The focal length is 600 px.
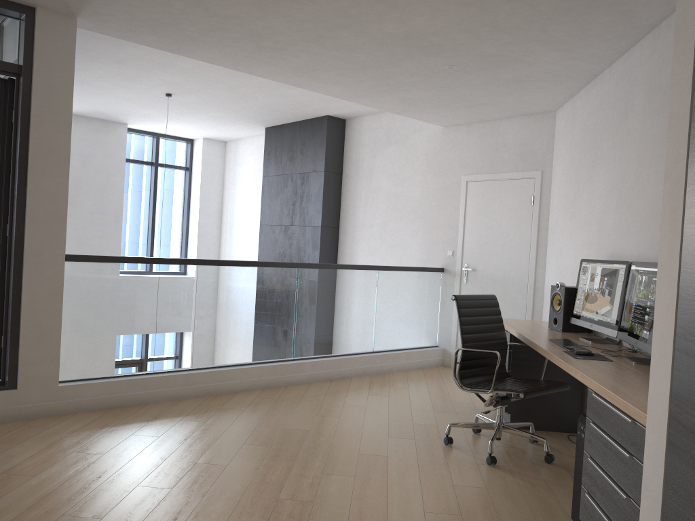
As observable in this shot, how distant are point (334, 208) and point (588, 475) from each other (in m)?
5.90

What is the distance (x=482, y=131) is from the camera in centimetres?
646

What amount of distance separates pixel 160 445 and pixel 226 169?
7.54 meters

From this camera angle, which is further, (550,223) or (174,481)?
(550,223)

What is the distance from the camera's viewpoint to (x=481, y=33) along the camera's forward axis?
3897 mm

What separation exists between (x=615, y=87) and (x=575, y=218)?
1154 millimetres

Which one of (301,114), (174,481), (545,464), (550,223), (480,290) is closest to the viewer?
(174,481)

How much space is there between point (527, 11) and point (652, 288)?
5.66ft

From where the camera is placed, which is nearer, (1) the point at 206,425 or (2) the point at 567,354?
(2) the point at 567,354

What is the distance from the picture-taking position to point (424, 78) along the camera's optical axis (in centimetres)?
498

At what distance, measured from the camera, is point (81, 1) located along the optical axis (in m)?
3.77

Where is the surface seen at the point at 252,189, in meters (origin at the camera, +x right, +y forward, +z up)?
(-1.57, 9.93, 1.17)

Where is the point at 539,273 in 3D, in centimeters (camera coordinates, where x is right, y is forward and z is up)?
(188, 589, -12)

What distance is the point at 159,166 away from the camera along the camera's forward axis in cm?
1028

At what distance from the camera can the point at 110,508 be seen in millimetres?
2769

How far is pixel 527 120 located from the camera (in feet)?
19.9

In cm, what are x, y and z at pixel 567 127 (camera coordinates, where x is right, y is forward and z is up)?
(197, 541, 119)

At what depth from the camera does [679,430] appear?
1.84 meters

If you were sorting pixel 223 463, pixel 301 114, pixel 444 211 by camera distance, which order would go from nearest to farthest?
pixel 223 463, pixel 444 211, pixel 301 114

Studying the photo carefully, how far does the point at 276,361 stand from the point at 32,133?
2.68m

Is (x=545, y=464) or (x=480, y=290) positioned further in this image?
(x=480, y=290)

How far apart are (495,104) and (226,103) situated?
3572 mm

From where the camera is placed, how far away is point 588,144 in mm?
4784
